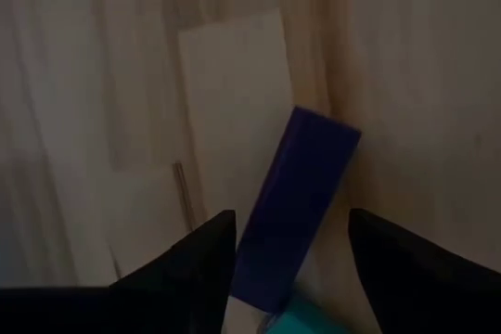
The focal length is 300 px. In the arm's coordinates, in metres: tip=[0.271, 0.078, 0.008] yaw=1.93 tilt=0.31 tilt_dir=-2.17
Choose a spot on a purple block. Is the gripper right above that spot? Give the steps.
Purple block: pixel (294, 215)
Spot straight below the gripper: (294, 220)
Error right in the image ≈ -0.001 m
Error up in the image ≈ 0.001 m
Image right, in the arm's axes = (cos(yaw), sin(yaw)) = (cos(1.93), sin(1.93)) = (-0.352, 0.936)
Image up, in the arm's axes = (-sin(yaw), cos(yaw)) = (-0.936, -0.352)
Move = error right × image right + error up × image up = -0.001 × (-0.352, 0.936) + 0.001 × (-0.936, -0.352) = (-0.001, -0.001) m
Goal = tip + move = (0.271, 0.078) + (-0.001, -0.001) = (0.270, 0.077) m
Distance to move = √((-0.001)² + (-0.001)²) = 0.001 m
Lined up (within 0.02 m)? 0.001 < 0.02, so yes
